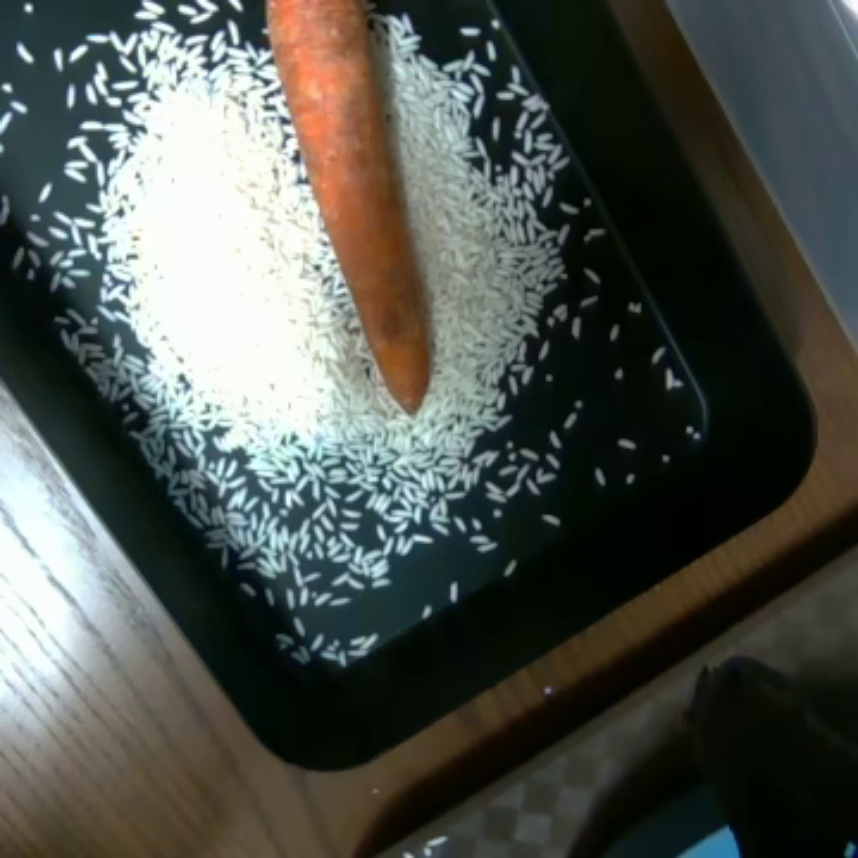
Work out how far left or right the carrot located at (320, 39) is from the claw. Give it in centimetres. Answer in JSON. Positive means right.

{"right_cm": -0.2}

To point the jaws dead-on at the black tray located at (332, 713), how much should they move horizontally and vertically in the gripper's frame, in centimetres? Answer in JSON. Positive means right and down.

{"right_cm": 0.1, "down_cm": 12.2}

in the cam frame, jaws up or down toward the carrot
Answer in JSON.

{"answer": "up"}

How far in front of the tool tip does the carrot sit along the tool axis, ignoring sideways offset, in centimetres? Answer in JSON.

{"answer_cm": 15.8}

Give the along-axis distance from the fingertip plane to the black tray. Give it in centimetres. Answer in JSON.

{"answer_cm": 11.5}

